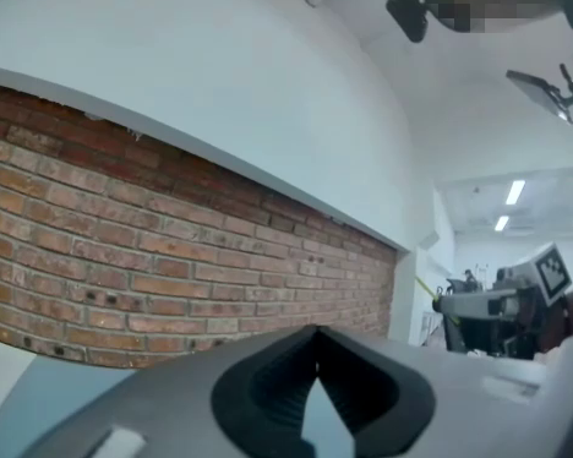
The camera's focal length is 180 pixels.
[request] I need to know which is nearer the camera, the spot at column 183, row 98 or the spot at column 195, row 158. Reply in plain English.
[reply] The closer one is the spot at column 183, row 98.
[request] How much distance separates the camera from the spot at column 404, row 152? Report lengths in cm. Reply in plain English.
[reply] It's roughly 145.9 cm from the lens.
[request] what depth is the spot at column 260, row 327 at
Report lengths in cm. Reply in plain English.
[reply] The camera is 64.6 cm from the spot at column 260, row 327.
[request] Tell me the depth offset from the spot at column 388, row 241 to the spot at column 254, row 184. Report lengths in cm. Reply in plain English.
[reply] Looks like -51.2 cm.
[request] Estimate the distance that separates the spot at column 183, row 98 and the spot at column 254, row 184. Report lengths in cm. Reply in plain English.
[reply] Just about 35.7 cm.
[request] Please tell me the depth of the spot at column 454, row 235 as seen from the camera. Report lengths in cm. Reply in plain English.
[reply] 442.4 cm from the camera.
